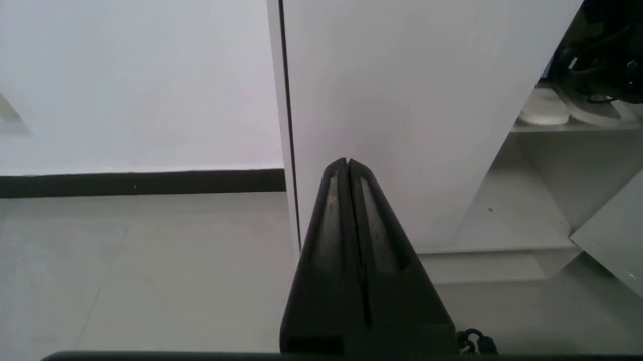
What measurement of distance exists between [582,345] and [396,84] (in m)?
0.511

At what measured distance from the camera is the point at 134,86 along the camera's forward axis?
0.466 meters

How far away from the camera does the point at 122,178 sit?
1.907 feet

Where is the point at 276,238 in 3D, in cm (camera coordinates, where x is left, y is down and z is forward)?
(7.5, 9.3, 56.6)

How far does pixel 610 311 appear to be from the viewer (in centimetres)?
50.6

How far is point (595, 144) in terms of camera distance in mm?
412

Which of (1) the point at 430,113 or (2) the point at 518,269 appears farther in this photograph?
(2) the point at 518,269

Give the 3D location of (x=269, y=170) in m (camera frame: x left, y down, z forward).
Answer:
(0.090, -0.023, 0.585)

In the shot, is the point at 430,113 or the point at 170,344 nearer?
the point at 430,113

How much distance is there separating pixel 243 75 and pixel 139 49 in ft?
0.450

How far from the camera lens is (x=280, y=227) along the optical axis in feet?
1.898

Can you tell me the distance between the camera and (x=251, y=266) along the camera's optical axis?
1.758ft

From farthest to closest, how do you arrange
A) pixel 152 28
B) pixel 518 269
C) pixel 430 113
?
pixel 518 269, pixel 152 28, pixel 430 113

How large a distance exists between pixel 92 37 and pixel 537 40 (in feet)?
1.604

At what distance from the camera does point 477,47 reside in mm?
222

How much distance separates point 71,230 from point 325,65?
0.584 m

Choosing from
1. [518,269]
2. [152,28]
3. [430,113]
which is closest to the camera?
[430,113]

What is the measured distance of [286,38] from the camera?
0.211 metres

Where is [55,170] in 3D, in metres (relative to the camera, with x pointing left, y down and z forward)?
(0.464, -0.023, 0.571)

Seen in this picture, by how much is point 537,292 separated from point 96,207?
77.5cm

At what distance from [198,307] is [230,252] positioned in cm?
9.7

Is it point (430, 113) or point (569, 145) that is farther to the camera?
point (569, 145)

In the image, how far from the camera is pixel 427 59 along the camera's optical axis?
0.745 ft
